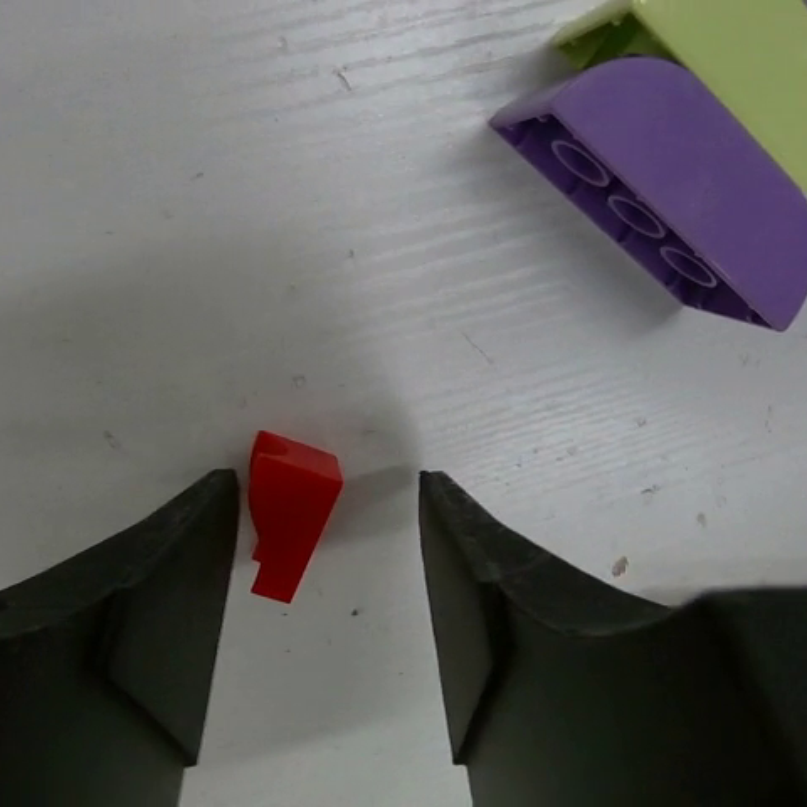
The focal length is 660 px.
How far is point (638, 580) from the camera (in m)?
0.175
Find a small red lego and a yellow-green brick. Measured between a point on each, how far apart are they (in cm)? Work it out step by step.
Small red lego: at (298, 483), depth ≈ 13.7 cm
Yellow-green brick: at (765, 54), depth ≈ 10.7 cm
Gap in the image plane ≈ 10.8 cm
Depth gap = 13.7 - 10.7 = 3.0 cm
Distance = sqrt(gap in the image plane^2 + depth gap^2) = sqrt(10.8^2 + 3.0^2) = 11.2 cm
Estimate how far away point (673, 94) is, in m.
0.107
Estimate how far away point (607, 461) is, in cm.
16.2
